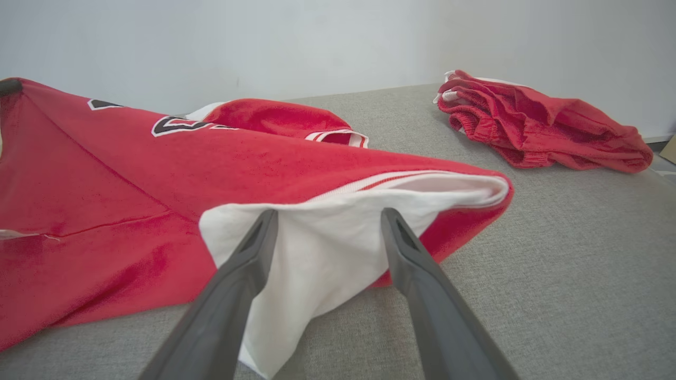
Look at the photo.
Who is nearer to the camera, the spot at x=422, y=320 or the spot at x=610, y=268? spot at x=422, y=320
Who is nearer to the camera, the spot at x=139, y=35 or the spot at x=90, y=345? spot at x=90, y=345
Who is nearer to the camera, the spot at x=554, y=364 or the spot at x=70, y=141? spot at x=554, y=364
